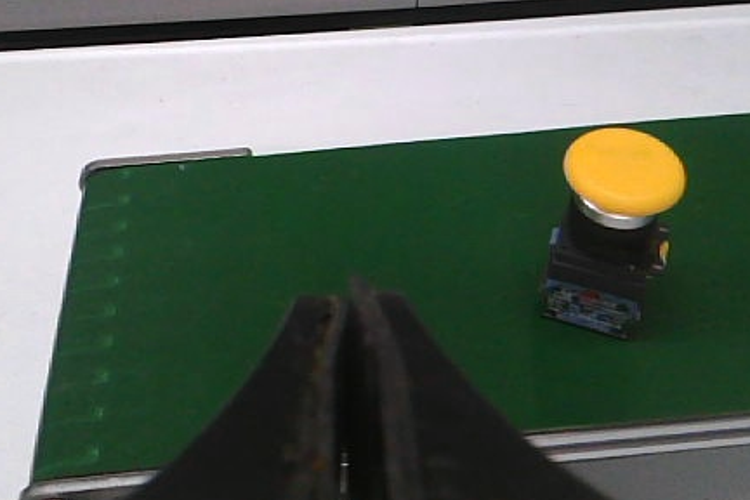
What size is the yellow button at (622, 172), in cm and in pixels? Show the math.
Physical size ≈ 3.8 cm
Opposite edges: (565, 172), (684, 172)
Apparent size = 684 - 565 = 119 px
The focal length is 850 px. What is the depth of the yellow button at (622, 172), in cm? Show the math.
Depth = focal length · physical size / apparent size = 850 · 3.8 / 119 = 27.1 cm
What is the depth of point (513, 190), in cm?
37.5
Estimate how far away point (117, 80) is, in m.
0.55
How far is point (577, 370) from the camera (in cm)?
30.9
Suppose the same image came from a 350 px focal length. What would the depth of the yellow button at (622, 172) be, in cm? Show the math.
Depth = focal length · physical size / apparent size = 350 · 3.8 / 119 = 11.2 cm
